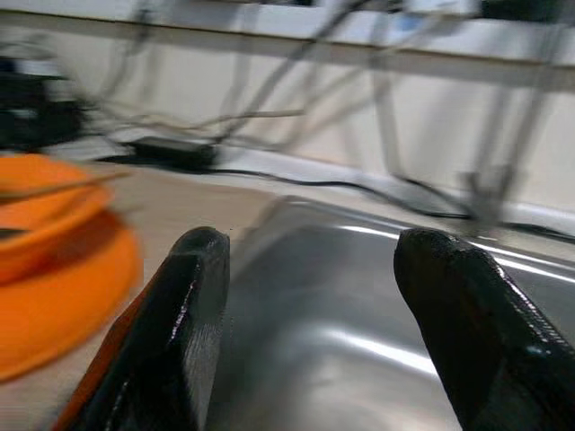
Between point (142, 263) and point (466, 119), the more distant from the lens is point (466, 119).
The camera's distance to point (218, 306) comes out to 0.087 m.
The estimated depth of point (56, 382) from the camera is 0.189 m.
